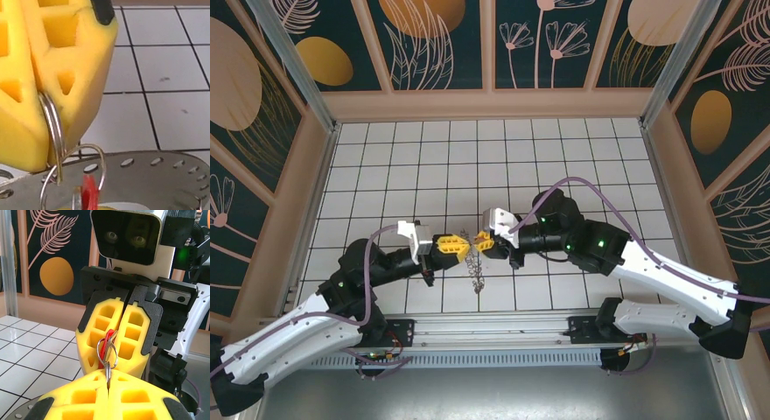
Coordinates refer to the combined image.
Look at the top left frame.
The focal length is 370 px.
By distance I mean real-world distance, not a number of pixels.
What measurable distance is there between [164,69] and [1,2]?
48.6cm

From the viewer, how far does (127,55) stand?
57.7cm

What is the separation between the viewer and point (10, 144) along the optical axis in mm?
83

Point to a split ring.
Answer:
(55, 126)

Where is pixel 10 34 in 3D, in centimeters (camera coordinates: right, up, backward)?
(-2.3, 1.7, -8.6)

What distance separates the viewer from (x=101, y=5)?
98 millimetres

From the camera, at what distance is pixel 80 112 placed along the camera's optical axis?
87 millimetres

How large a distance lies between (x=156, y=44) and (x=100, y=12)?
0.51 metres

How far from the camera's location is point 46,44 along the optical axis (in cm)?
8.8

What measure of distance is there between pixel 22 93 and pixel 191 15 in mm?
626

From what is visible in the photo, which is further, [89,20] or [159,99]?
[159,99]

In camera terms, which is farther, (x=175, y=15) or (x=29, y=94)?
(x=175, y=15)

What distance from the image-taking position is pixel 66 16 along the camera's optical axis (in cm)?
9.4

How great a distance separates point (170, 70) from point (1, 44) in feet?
1.61

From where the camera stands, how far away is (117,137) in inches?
18.63

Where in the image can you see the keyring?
(104, 168)

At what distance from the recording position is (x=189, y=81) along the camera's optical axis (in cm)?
55.1

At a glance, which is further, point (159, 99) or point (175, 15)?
point (175, 15)

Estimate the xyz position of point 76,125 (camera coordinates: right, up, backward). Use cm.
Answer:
(-0.7, -0.5, -8.7)
